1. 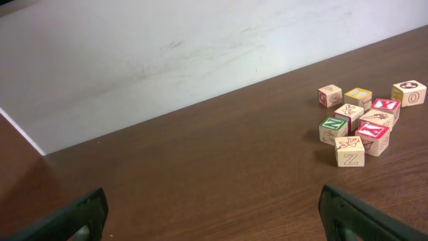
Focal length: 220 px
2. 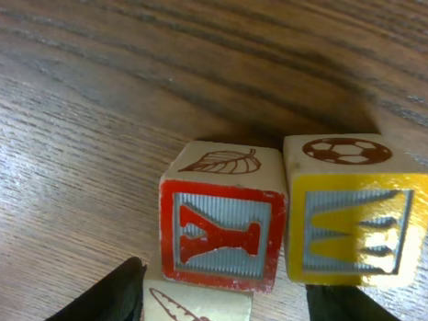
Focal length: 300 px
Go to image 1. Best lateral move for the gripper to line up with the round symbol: right.
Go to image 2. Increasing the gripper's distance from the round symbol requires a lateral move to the left.
